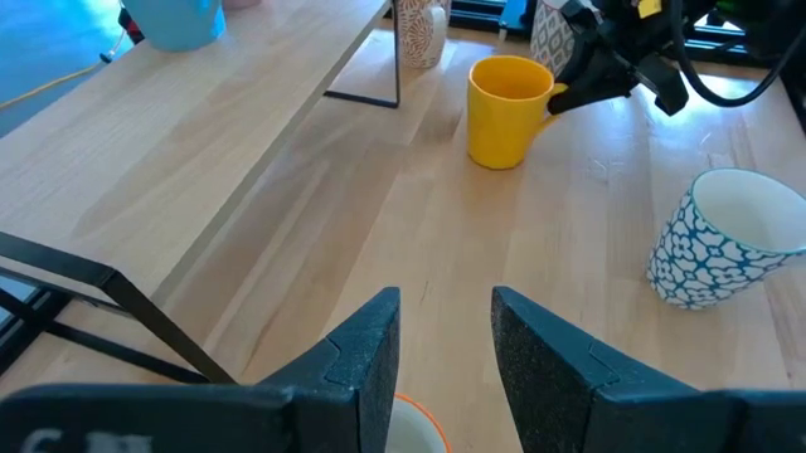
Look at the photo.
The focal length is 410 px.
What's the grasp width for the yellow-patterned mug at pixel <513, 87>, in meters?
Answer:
0.094 m.
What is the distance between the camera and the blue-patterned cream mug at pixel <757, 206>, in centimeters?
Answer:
32.2 cm.
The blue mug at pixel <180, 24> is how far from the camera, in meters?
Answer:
0.352 m.
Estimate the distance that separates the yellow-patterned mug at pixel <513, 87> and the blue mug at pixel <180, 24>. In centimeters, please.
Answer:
34.0 cm.
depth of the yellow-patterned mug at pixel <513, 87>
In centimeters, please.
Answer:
46.8 cm.
